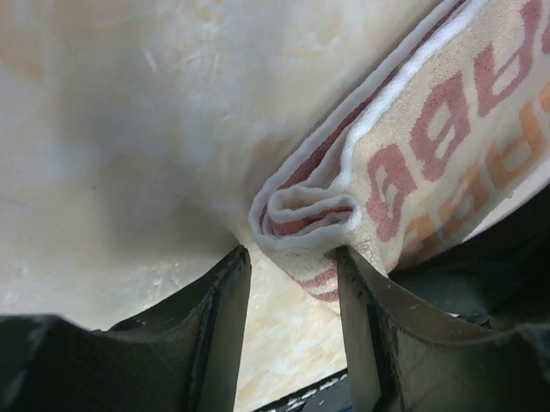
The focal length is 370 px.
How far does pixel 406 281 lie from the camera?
194 millimetres

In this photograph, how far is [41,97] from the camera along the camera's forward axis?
0.288ft

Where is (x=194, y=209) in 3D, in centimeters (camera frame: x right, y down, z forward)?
(-2.7, 0.1, 12.8)

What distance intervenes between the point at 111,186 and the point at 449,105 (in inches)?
5.36

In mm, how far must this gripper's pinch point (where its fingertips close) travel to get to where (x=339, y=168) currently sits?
39

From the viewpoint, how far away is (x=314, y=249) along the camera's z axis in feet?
0.451

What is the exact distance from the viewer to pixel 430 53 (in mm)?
136

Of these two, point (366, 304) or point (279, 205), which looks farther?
point (279, 205)

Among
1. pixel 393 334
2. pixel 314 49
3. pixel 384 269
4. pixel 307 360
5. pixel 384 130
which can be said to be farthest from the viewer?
pixel 307 360

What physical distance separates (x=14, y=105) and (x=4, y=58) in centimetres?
1.0

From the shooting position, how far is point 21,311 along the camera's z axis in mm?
113

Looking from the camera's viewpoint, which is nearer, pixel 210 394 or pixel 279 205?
pixel 210 394

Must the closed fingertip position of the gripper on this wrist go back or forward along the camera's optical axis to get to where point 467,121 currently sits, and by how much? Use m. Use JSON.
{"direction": "forward", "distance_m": 0.019}

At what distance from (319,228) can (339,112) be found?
0.146 ft

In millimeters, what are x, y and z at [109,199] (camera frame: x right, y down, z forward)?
(-48, -2, 110)

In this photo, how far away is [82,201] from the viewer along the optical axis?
0.106 meters

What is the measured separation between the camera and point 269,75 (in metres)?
0.117

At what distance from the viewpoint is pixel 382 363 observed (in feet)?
0.238

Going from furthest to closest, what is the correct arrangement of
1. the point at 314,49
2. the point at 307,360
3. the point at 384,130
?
the point at 307,360
the point at 384,130
the point at 314,49

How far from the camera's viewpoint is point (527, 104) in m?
0.188

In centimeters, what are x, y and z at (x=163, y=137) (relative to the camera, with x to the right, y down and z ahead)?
(-3.2, -2.0, 10.9)

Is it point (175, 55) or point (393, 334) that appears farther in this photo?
point (175, 55)

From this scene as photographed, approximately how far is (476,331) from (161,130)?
0.092 meters

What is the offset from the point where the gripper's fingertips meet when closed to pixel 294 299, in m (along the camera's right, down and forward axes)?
(0.003, 0.029, 0.044)

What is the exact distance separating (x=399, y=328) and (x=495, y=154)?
6.66 inches

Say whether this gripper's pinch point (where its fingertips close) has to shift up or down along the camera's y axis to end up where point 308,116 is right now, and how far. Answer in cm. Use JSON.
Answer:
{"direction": "up", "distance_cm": 5.2}

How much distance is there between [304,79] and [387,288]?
0.073 meters
